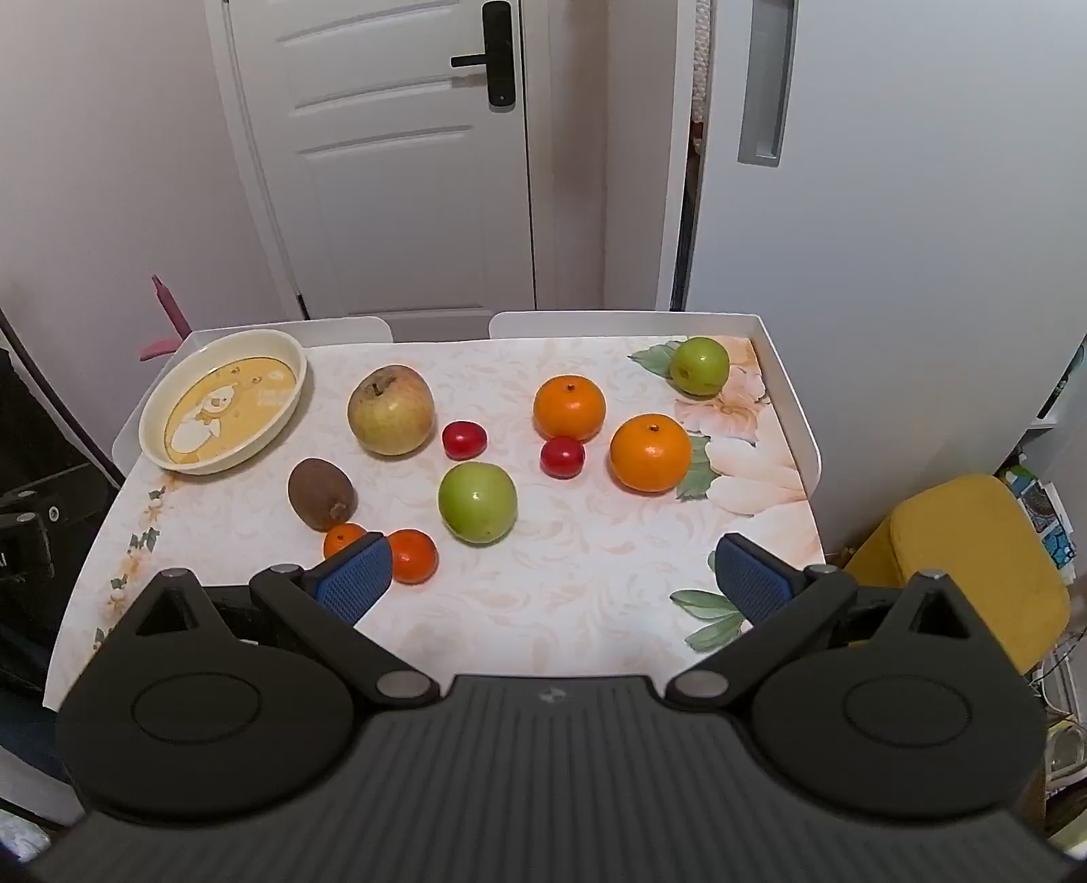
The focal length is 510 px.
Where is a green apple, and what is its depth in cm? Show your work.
Location: (477, 494)
Edge pixels: (477, 462), (477, 543)
Span in pixels = 543 − 462 = 81 px
Physical span ≈ 5.6 cm
Distance from the camera = focal length × physical span / span in pixels = 510 × 5.6 / 81 = 35.3 cm
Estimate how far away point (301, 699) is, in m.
0.05
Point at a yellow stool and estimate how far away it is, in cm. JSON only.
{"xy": [968, 528], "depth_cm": 66.9}
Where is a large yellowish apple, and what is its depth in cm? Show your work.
Location: (390, 409)
Edge pixels: (357, 437), (426, 386)
Span in pixels = √((426 − 357)² + (437 − 386)²) = 86 px
Physical span ≈ 6.9 cm
Distance from the camera = focal length × physical span / span in pixels = 510 × 6.9 / 86 = 40.9 cm
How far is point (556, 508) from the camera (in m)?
0.38
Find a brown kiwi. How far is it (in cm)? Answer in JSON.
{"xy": [323, 498], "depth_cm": 34.8}
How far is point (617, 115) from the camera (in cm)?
83.5
